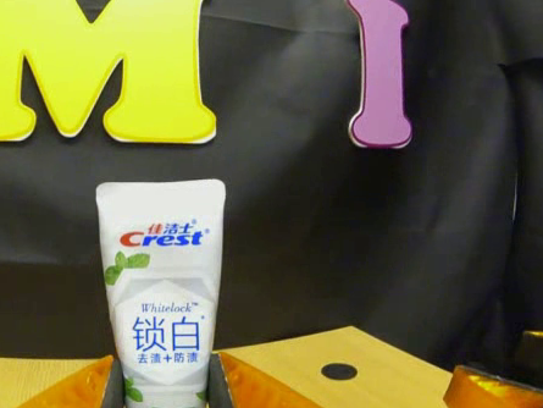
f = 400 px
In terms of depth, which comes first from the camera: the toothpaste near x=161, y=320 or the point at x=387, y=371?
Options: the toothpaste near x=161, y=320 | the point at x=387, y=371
the toothpaste near x=161, y=320
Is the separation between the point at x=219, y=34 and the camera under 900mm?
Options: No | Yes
Yes
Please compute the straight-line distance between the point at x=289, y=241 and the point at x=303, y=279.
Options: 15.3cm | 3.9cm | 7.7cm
7.7cm
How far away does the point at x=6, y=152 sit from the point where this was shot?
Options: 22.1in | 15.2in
15.2in
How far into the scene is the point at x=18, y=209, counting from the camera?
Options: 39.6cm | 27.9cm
39.6cm
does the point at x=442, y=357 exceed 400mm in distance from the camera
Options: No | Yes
Yes
